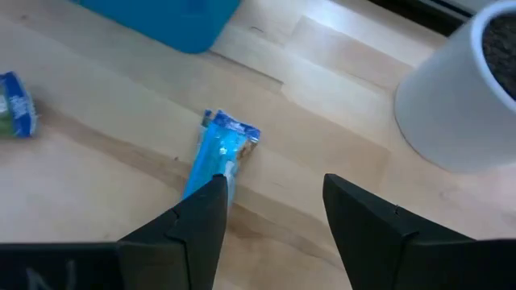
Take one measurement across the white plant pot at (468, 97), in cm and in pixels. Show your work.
Actual span ≈ 9.8 cm
Opposite edges: (454, 31), (454, 171)
Apparent span = 171 - 31 = 140 px
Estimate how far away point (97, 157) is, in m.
0.17
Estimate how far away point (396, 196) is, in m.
0.19
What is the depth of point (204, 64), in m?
0.21
